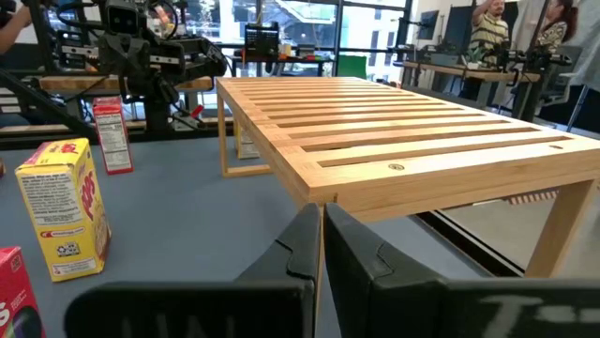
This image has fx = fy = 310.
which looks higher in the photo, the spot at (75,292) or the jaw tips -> The jaw tips.
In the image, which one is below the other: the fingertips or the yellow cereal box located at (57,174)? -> The fingertips.
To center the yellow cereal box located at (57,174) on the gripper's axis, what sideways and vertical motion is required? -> 21.7 cm to the left, 4.1 cm down.
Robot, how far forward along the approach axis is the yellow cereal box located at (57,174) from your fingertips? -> 14.4 cm.
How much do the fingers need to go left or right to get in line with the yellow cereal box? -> 21.7 cm to the left.
